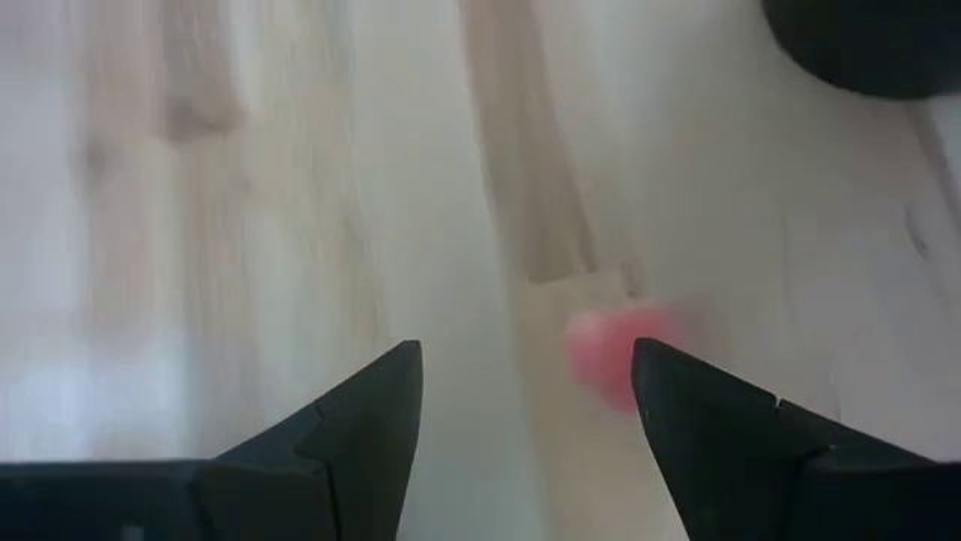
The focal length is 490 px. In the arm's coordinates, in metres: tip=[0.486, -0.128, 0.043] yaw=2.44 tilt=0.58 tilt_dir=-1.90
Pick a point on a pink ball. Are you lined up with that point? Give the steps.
Pink ball: pixel (602, 331)
Going straight down, the gripper lands at: (550, 356)
Gap right in the image ~ 0.016 m
Gap up in the image ~ 0.009 m
Image right, in the arm's axes = (cos(yaw), sin(yaw)) = (cos(2.44), sin(2.44)) = (-0.764, 0.645)
Image up, in the arm's axes = (-sin(yaw), cos(yaw)) = (-0.645, -0.764)
Move = gap right * image right + gap up * image up = 0.016 * (-0.764, 0.645) + 0.009 * (-0.645, -0.764) = (-0.018, 0.003) m
Target = tip + move = (0.486, -0.128) + (-0.018, 0.003) = (0.468, -0.125) m
Length of the move = sqrt((-0.018)**2 + 0.003**2) = 0.018 m
Lined up (within 0.02 m)? 0.018 < 0.02, so yes
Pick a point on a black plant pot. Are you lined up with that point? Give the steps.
Black plant pot: pixel (879, 45)
Going straight down, the gripper lands at: (550, 356)
Gap right in the image ~ 0.087 m
Gap up in the image ~ 0.077 m
Image right, in the arm's axes = (cos(yaw), sin(yaw)) = (cos(2.44), sin(2.44)) = (-0.764, 0.645)
Image up, in the arm's axes = (-sin(yaw), cos(yaw)) = (-0.645, -0.764)
Move = gap right * image right + gap up * image up = 0.087 * (-0.764, 0.645) + 0.077 * (-0.645, -0.764) = (-0.116, -0.003) m
Target = tip + move = (0.486, -0.128) + (-0.116, -0.003) = (0.370, -0.131) m
Length of the move = sqrt((-0.116)**2 + (-0.003)**2) = 0.116 m
Lined up (within 0.02 m)? 0.116 >= 0.02, so no
